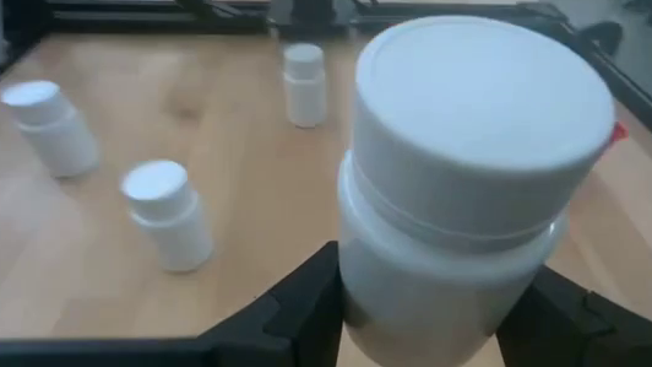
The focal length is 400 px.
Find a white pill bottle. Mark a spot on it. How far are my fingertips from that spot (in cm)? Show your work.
Where the fingertips would meet: at (411, 274), depth ≈ 10.9 cm
White pill bottle: at (484, 123), depth ≈ 5.4 cm
Ahead = object depth - fingertip depth = 5.4 - 10.9 = -5.5 cm
Right of the fingertips ≈ 0.5 cm
Down from the fingertips ≈ -3.0 cm
Straight-line distance = sqrt(ahead^2 + right^2 + down^2) = sqrt((-5.5)^2 + 0.5^2 + (-3.0)^2) = 6.3 cm
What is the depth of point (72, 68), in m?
0.474
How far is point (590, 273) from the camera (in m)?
0.298
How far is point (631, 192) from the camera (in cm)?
36.7
